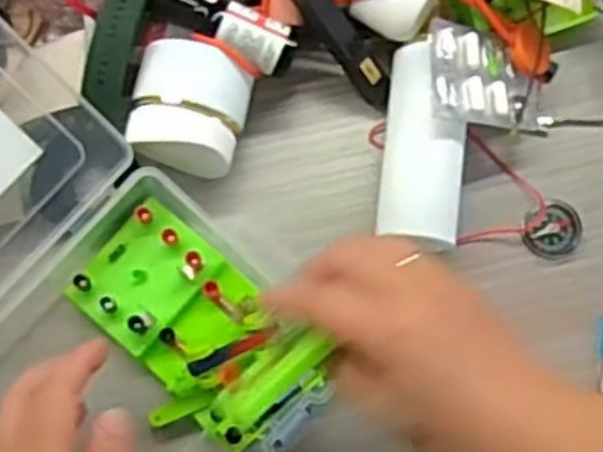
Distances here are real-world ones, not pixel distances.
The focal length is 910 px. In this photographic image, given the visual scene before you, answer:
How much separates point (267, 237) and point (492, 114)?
143 mm

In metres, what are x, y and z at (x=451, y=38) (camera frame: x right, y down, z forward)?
(0.083, -0.103, 0.503)

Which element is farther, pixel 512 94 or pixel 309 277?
pixel 512 94

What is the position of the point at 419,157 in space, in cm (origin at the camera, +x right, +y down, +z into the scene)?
(6.6, -3.9, 51.1)

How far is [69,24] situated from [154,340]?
0.20 metres

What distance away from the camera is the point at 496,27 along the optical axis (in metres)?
0.51

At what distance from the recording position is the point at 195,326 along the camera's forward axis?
19.72 inches

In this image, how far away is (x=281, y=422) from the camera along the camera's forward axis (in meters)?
0.47

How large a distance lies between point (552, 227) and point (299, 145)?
0.16 meters

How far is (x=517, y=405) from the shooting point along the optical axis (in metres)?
0.37

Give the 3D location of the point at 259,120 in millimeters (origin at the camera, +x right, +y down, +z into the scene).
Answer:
(-26, -66, 569)

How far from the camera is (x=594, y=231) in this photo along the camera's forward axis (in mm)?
539

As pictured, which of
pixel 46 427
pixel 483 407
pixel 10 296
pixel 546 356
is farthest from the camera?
pixel 546 356

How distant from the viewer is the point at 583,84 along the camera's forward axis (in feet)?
1.83

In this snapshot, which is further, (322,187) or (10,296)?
(322,187)

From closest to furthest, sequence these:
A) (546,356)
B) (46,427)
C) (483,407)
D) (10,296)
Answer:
(483,407), (46,427), (10,296), (546,356)

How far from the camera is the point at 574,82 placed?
558 millimetres

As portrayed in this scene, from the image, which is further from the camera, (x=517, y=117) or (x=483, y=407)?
(x=517, y=117)

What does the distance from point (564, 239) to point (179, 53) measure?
0.25m

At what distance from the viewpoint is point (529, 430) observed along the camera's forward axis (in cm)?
36.4

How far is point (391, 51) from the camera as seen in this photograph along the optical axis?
0.53 meters

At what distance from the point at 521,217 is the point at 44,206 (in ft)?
0.90

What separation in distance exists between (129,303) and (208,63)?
0.455ft
